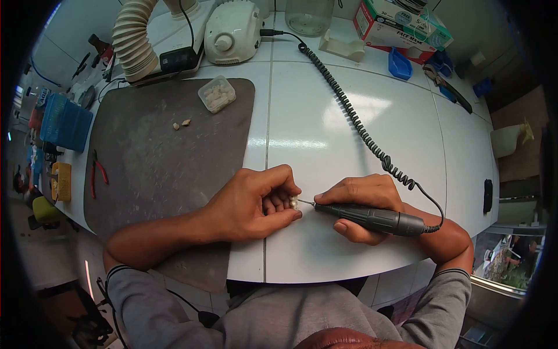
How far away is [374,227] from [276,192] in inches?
5.49

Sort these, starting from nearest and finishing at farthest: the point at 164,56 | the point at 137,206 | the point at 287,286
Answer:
the point at 164,56 → the point at 137,206 → the point at 287,286

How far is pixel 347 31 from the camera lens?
315mm

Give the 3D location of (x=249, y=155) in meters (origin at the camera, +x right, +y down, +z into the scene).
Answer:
(-0.049, -0.021, 0.276)

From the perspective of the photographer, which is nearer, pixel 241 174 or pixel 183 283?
pixel 241 174

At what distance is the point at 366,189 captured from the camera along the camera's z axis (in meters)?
0.188

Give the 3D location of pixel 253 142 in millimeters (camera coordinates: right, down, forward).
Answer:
(-43, -42, 279)

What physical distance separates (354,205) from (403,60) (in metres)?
0.385

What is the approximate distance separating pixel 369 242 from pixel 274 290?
0.288 m

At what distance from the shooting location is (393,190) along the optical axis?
0.180 metres

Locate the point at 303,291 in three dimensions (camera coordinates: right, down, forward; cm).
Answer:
(5.1, 27.5, 33.2)

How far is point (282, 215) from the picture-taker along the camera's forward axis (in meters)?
0.223

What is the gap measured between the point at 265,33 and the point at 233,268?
433 millimetres

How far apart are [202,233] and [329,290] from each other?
302 mm

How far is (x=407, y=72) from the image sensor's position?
0.301 meters

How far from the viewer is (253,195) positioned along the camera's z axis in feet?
0.653

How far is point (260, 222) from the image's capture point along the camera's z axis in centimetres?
20.6

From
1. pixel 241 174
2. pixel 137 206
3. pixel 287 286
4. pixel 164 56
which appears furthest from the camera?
pixel 287 286

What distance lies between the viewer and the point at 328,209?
8.49 inches

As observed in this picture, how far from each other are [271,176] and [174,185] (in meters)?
0.182

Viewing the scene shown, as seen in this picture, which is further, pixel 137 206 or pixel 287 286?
pixel 287 286

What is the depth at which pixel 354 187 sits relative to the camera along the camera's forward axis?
0.193 metres
